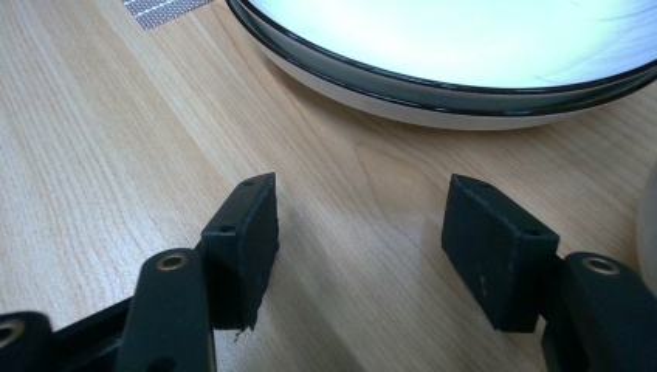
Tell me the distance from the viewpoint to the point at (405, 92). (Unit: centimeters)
about 8.9 cm
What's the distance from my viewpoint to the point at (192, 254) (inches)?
about 2.6 in
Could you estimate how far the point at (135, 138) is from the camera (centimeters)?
about 12.8 cm
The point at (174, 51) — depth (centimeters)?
about 15.1 cm
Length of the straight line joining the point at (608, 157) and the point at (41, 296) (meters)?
about 0.194 m
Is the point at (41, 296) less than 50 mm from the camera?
no
